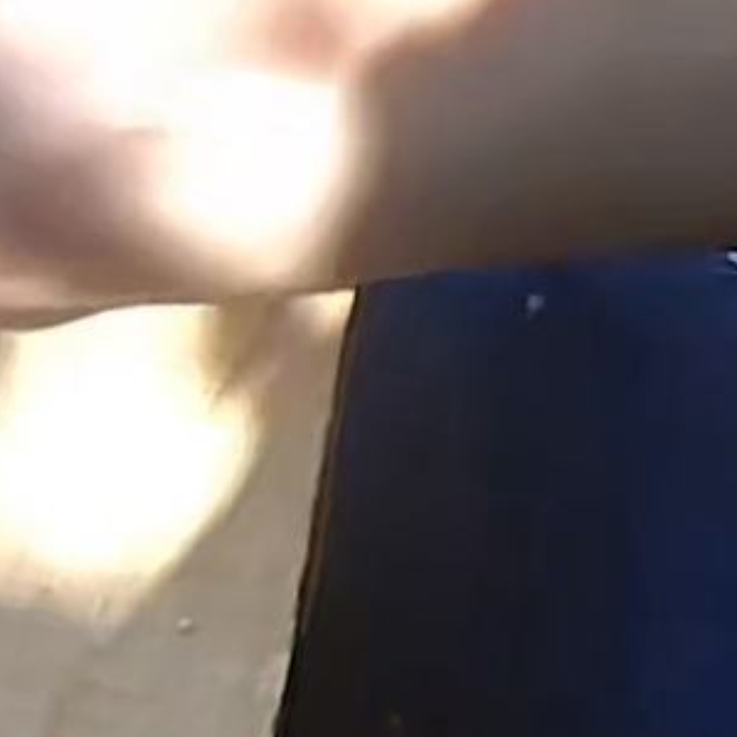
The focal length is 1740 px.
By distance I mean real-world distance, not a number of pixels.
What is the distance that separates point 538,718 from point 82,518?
9.34 inches

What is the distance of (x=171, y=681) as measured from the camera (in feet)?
0.824

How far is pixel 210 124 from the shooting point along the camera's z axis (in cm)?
21.4

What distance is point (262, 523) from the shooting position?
26.3cm

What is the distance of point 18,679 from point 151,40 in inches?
3.80

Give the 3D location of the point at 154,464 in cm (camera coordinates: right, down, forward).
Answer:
(-3.3, 1.4, 26.6)

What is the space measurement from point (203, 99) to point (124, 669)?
0.086 m

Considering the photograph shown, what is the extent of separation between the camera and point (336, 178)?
0.748 feet

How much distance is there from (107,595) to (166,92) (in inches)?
3.27

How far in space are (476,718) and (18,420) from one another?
237 mm

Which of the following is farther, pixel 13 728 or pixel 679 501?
pixel 679 501

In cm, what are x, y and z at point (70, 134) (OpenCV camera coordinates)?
(-3.5, -2.8, 20.3)

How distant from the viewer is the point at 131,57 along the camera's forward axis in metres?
0.204

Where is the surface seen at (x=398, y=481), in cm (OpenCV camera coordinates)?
(0.8, 3.1, 48.7)

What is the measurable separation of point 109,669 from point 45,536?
22mm

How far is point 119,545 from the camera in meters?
0.260

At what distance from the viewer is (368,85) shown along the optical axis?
0.222 meters

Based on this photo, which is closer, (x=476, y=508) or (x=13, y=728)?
(x=13, y=728)

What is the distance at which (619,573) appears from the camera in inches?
18.74

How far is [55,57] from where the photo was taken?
0.198 meters
